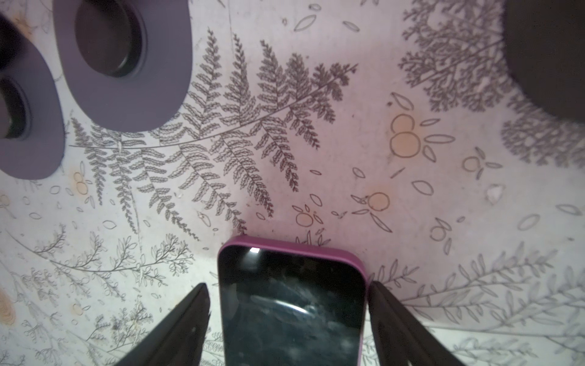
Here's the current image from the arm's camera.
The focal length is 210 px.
### Relative to the gripper, how far over to the left or right is the phone at 293,288 (mm)? Return JSON. Count right as positive.
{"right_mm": 3}

### I want to know how far the phone at 293,288 is from the camera. Give it in mm. Return JSON.
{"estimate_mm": 94}

